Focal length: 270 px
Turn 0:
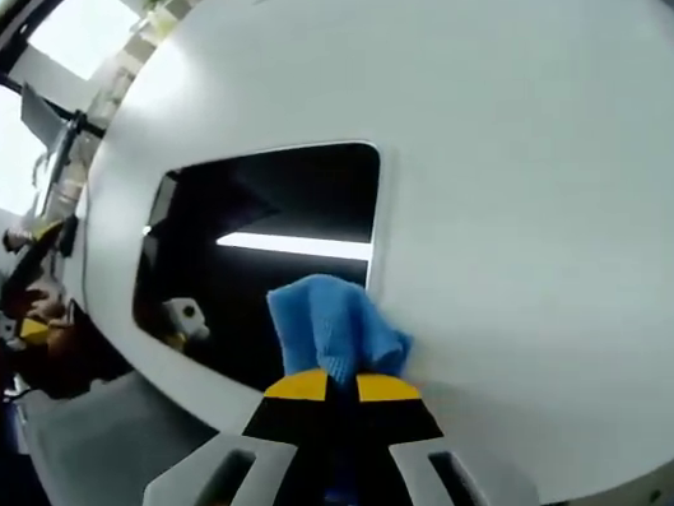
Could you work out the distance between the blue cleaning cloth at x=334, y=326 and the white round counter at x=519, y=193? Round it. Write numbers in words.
Twelve centimetres.
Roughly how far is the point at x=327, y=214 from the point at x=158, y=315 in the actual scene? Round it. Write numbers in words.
Seventeen centimetres.
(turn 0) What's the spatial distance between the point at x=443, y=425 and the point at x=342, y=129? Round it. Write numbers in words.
Nineteen centimetres.
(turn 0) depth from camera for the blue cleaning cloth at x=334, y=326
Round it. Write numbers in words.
Eleven centimetres.
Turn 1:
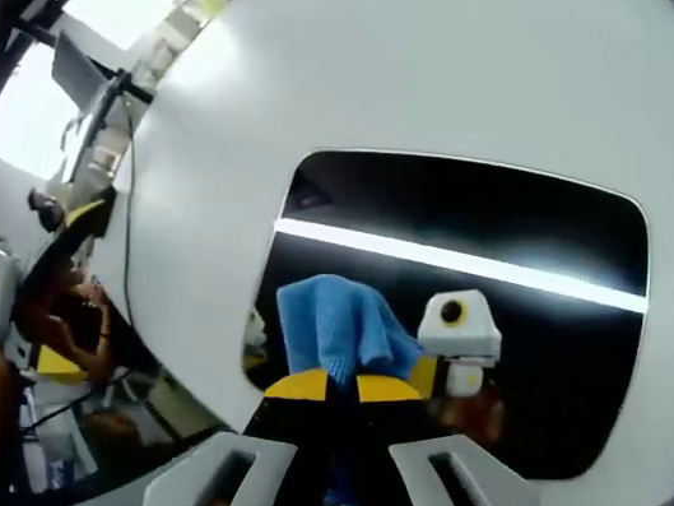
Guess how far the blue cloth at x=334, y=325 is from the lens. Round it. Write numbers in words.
Eleven centimetres.
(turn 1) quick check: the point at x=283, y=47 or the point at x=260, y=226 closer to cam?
The point at x=260, y=226.
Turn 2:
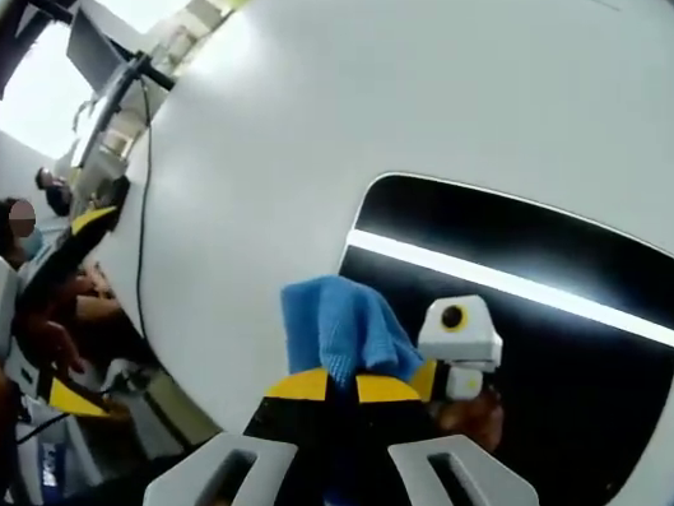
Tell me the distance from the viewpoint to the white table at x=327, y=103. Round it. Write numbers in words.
Nineteen centimetres.
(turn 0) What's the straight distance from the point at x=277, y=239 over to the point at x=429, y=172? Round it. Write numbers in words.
Ten centimetres.
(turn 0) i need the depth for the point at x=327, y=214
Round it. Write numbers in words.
Fifteen centimetres.
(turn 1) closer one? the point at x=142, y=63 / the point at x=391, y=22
The point at x=391, y=22.
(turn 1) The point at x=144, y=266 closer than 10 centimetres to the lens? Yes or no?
No.
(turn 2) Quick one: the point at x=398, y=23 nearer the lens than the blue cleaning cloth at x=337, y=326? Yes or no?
No.
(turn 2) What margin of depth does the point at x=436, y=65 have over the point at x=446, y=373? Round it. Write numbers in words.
Five centimetres.
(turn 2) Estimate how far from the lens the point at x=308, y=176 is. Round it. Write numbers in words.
Eighteen centimetres.
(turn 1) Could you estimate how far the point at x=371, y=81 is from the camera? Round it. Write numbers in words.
Seventeen centimetres.
